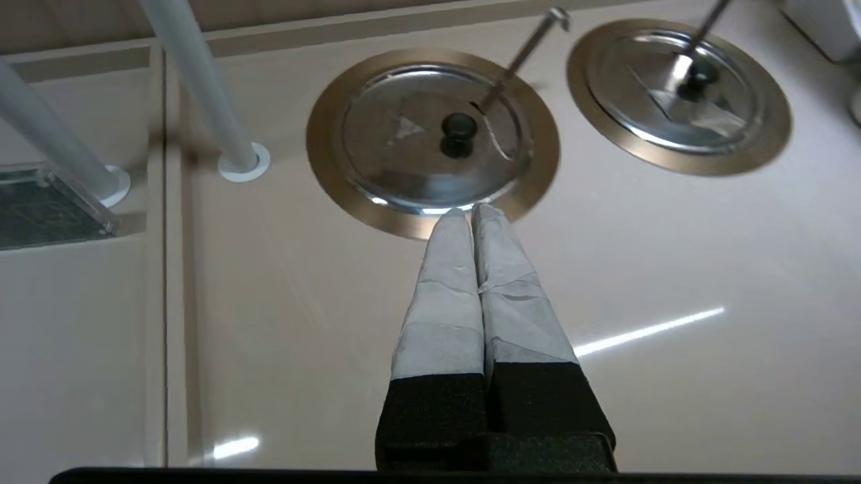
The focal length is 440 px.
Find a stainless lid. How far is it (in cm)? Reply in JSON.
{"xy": [707, 128], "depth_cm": 56.1}
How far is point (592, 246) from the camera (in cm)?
47.6
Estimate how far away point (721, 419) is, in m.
0.391
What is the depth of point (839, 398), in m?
0.405
